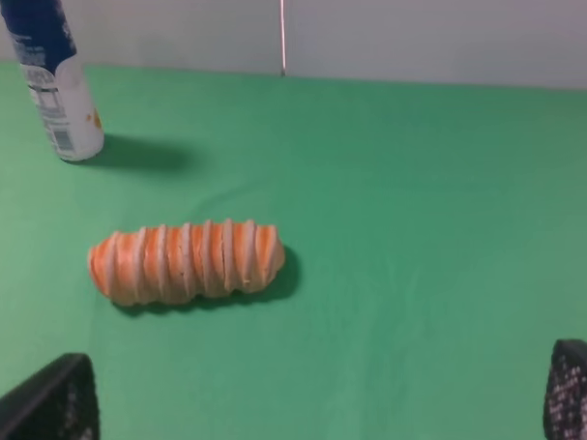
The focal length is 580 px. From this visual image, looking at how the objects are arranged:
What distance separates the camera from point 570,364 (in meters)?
0.108

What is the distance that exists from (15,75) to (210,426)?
54.1cm

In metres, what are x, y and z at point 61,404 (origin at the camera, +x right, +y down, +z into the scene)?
(-0.041, 0.032, 0.103)

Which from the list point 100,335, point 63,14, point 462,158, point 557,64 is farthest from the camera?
point 557,64

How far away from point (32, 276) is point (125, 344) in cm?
11.3

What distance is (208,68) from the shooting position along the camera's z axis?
72.2 centimetres

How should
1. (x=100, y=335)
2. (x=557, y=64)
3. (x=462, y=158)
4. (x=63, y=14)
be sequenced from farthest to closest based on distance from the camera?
(x=557, y=64) → (x=462, y=158) → (x=63, y=14) → (x=100, y=335)

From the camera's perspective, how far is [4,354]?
41.6 cm

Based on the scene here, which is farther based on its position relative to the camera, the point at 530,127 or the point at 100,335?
the point at 530,127

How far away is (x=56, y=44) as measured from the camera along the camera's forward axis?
50.5 centimetres

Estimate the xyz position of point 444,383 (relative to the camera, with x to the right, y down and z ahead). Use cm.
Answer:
(10.2, 11.0, 39.4)

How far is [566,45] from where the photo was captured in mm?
657

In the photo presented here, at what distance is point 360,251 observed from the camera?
488 mm

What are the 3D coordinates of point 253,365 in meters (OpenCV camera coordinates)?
(-0.028, 0.101, 0.405)

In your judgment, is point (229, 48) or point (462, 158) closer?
point (462, 158)

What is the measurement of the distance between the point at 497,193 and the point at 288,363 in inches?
10.58

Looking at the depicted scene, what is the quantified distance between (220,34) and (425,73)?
0.245 m

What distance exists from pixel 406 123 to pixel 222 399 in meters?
0.374

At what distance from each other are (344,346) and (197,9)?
443mm

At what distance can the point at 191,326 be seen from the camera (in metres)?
0.431

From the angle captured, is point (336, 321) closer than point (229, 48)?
Yes

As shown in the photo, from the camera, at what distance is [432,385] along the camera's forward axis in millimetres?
393

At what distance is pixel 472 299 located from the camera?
1.475 feet
